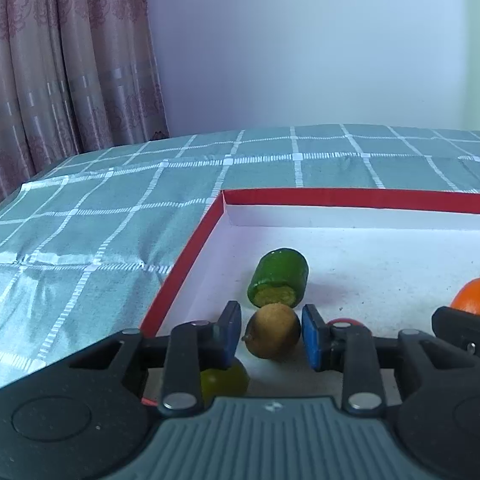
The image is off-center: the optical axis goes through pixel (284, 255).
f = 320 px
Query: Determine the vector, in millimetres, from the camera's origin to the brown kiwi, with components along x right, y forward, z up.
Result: (0, 138, -43)
